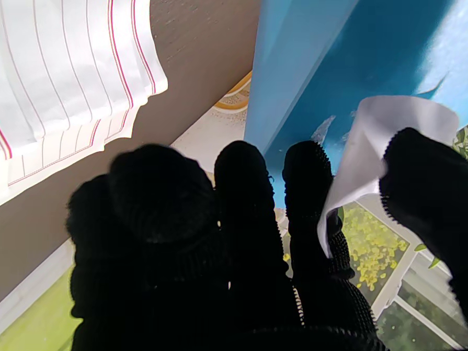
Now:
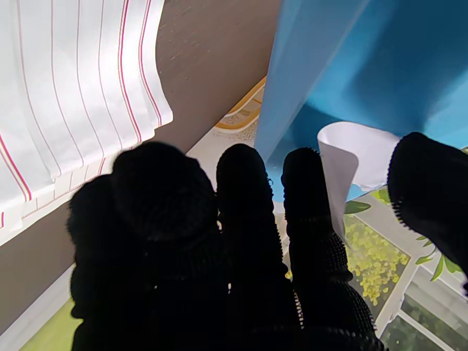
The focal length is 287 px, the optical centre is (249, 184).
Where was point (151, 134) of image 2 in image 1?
[144, 101]
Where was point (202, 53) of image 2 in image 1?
[201, 21]
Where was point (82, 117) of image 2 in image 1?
[68, 74]
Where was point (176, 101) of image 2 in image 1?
[172, 73]
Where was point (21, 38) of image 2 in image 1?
out of view
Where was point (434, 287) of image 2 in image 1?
[432, 275]
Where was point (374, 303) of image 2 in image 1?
[371, 288]
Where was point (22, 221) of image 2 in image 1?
[8, 188]
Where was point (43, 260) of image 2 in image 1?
[34, 234]
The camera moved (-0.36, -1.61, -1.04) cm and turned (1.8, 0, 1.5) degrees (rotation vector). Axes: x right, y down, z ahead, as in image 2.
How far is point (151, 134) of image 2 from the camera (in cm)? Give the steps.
In image 1: (144, 101)
Lens distortion: small
Without the rotation = (144, 101) rotated by (-1.8, 0, -1.5) degrees = (143, 113)
Disparity in y = 113 − 134 = -21 px
Pixels from centre = 113 − 184 = -71 px
Depth = (focal length × move down − pixels from centre × move ahead) ÷ disparity = (287 × (-1.61) − (-71) × (-1.04)) ÷ (-21) = (-462.07 − 73.84) ÷ (-21) = -535.91 ÷ (-21) = 25.5 cm
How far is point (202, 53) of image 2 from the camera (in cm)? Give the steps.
In image 1: (201, 21)
Lens distortion: small
Without the rotation = (201, 21) rotated by (-1.8, 0, -1.5) degrees = (198, 34)
Disparity in y = 34 − 53 = -19 px
Pixels from centre = 34 − 184 = -150 px
Depth = (focal length × move down − pixels from centre × move ahead) ÷ disparity = (287 × (-1.61) − (-150) × (-1.04)) ÷ (-19) = (-462.07 − 156) ÷ (-19) = -618.07 ÷ (-19) = 32.5 cm
